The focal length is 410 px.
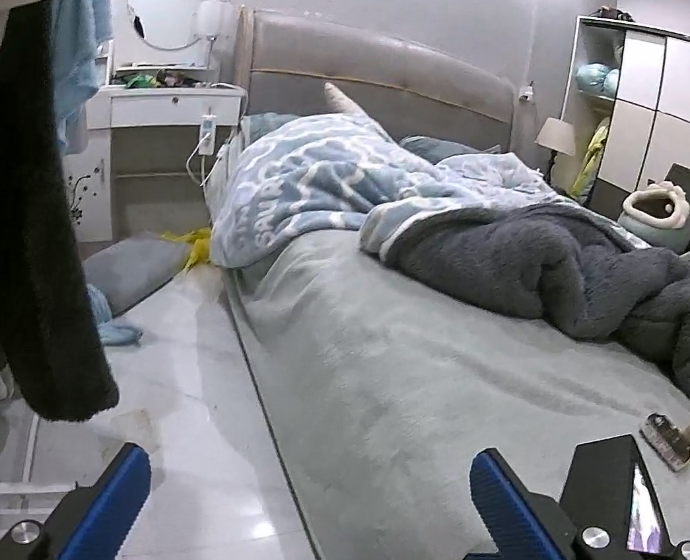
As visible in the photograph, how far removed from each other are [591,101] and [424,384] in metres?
3.002

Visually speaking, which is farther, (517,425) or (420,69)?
(420,69)

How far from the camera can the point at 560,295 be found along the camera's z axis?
51.0cm

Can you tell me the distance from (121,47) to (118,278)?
101.5 centimetres

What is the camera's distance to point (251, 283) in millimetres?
937

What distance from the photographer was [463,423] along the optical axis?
13.44 inches

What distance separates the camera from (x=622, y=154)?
206.9 cm

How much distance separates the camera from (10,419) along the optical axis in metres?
0.642

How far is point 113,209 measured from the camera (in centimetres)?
141.6

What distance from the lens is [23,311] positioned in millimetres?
330

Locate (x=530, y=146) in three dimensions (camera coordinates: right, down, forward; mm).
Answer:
(1195, -888, 2328)

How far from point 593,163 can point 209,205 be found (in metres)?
2.454

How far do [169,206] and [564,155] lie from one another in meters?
2.461

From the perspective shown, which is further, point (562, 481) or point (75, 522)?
point (562, 481)

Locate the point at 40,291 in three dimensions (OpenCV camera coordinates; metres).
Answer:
(-0.311, 0.001, 0.333)

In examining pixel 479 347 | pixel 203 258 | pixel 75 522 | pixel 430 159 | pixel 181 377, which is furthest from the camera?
pixel 430 159

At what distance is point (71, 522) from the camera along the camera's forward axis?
0.197 ft

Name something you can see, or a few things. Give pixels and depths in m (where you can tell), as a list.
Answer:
- grey blanket (609, 281): 0.503 m
- small dark-and-tan wrapper (675, 443)
